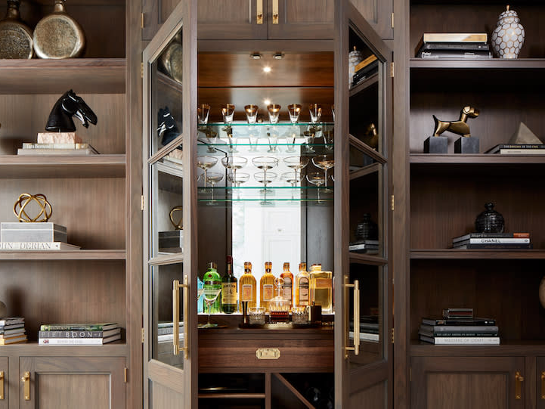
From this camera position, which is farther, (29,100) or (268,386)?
(29,100)

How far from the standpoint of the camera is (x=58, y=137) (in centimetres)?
299

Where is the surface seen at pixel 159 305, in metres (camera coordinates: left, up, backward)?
(0.47, -0.42, -2.61)

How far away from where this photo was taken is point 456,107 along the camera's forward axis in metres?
3.29

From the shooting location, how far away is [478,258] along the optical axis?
2831mm

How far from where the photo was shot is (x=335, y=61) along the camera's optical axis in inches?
89.2

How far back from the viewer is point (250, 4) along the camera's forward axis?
2831 millimetres

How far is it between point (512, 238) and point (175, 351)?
63.1 inches

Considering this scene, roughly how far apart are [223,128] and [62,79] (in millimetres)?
810

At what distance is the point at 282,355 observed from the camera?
9.31ft

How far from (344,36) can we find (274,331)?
133 centimetres

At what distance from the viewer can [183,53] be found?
2303 millimetres

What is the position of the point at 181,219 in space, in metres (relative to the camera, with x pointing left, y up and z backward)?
(0.35, -0.06, -2.37)

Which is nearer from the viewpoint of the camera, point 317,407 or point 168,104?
point 168,104

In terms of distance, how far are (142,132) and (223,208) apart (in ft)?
2.12

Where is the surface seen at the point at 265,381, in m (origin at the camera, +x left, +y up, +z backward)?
(0.03, -0.80, -2.84)

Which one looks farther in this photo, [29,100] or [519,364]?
[29,100]

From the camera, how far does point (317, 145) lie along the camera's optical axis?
3.16 m

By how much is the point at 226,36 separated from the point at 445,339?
1690 mm

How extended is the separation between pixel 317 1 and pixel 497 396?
1932 millimetres

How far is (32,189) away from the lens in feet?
10.8
